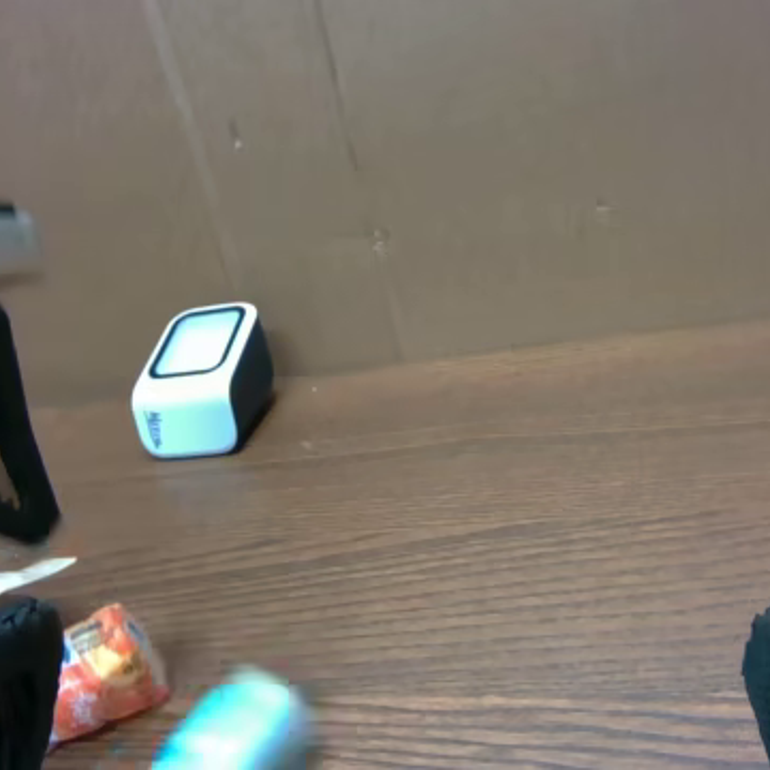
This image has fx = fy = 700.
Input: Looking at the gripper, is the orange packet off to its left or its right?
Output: left
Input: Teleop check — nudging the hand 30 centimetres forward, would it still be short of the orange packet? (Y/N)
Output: N
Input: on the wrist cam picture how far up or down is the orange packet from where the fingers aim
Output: 18.3 centimetres down
